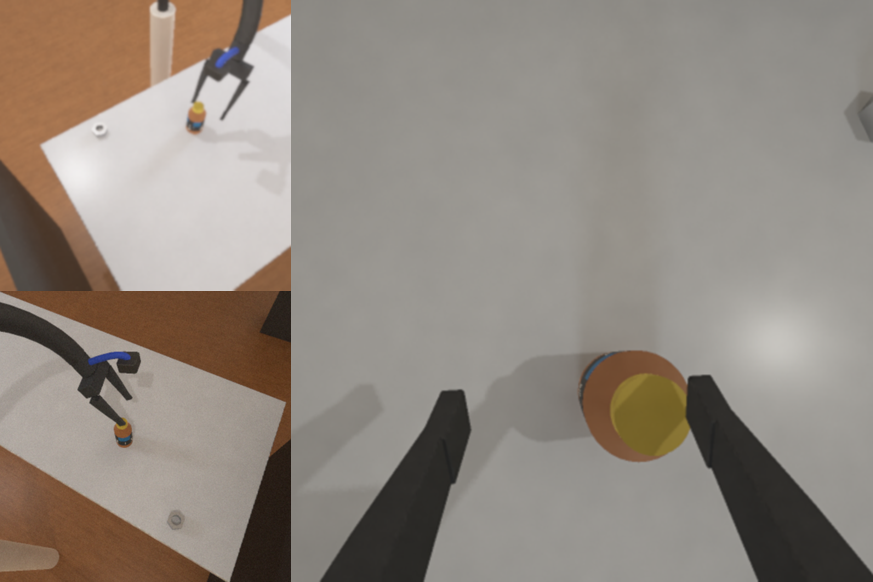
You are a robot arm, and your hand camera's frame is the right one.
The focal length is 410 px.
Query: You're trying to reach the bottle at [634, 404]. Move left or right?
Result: right
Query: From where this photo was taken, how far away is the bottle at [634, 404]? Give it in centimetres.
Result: 15.9 cm
